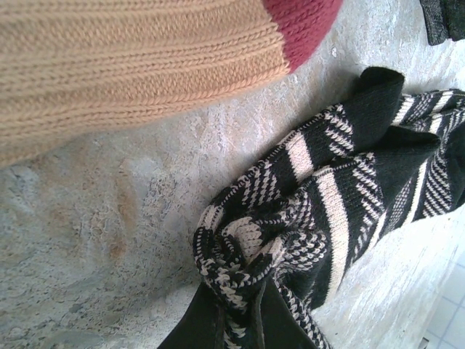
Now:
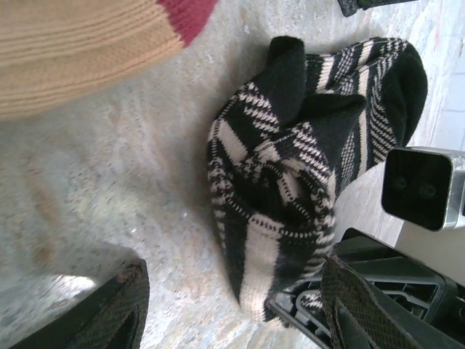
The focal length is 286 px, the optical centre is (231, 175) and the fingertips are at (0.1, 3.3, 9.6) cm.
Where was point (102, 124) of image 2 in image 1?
[188, 134]
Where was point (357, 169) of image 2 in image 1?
[405, 216]
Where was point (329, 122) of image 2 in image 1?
[395, 156]
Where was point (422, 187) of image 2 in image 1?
out of view
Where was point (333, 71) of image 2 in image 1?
[408, 112]
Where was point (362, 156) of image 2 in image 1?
[413, 205]
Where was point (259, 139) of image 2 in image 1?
[325, 163]
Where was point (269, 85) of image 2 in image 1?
[358, 112]
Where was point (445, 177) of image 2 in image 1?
out of view
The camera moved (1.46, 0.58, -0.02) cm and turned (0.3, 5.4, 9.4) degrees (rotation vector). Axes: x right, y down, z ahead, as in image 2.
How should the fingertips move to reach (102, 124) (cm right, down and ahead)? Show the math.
Match in image 1: (188, 134)
Lens distortion: small
With the camera's turn undone = (188, 134) rotated by (-0.3, -5.4, -9.4) degrees = (154, 145)
Parallax in x = 154 - 102 = 52 px
Pixels from centre = 154 - 231 = -77 px
Depth = (focal length * move right - pixels from centre * move ahead) / parallax = (286 * 1.46 - (-77) * (-0.02)) / 52 = (417.56 - 1.54) / 52 = 416.02 / 52 = 8.0 cm
Right of the camera = (x - centre x) * depth / focal length = (102 - 231) * 8.0 / 286 = -3.6 cm
Down from the camera = (y - centre y) * depth / focal length = (124 - 175) * 8.0 / 286 = -1.4 cm
Offset = (right, down, depth) - fingertips = (-3.6, -1.4, 8.0) - (0.1, 3.3, 9.6) = (-3.7, -4.7, -1.6) cm
Is that point where the fingertips would close? no
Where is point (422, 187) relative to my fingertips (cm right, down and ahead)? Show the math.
Match in image 1: out of view, so can't triangulate
Estimated depth: about 15.8 cm
Right of the camera: about 10.7 cm
Down from the camera: about 0.7 cm
Offset = (right, down, depth) - fingertips = (10.7, 0.7, 15.8) - (0.1, 3.3, 9.6) = (10.6, -2.6, 6.2) cm
Is that point where the fingertips would close? no
